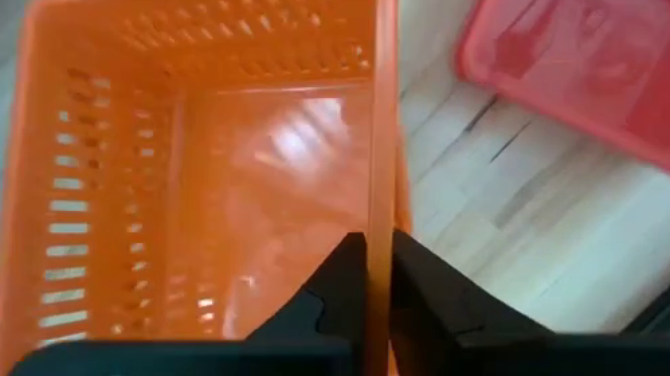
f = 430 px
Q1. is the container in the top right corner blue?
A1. no, it's red

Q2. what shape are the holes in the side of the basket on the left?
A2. small elongated slots

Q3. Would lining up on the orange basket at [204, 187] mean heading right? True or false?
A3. false

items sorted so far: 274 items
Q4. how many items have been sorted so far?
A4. 274 items have been sorted so far.

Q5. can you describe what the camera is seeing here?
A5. an orange plastic basket with slotted sides fills much of the view, and its inside looks empty apart from a shiny reflection. a red plastic container sits off to the right on a light wood-look surface. dark gripper parts show along the bottom edge.

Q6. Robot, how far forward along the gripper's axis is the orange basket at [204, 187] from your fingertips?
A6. 69 mm

